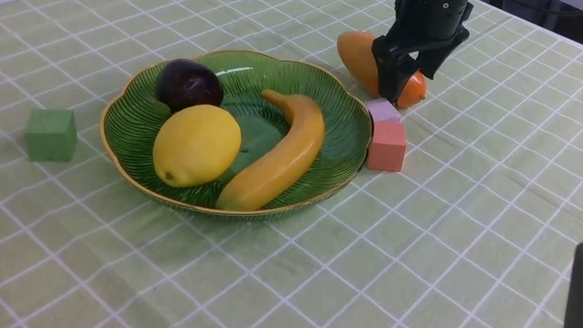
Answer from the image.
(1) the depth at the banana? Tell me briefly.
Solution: The estimated depth of the banana from the camera is 55.2 cm.
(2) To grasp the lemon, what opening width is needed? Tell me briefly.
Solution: The real-world width of the lemon is close to 7.6 cm.
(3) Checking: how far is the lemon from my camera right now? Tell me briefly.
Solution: The lemon lies at roughly 55.1 cm from the camera.
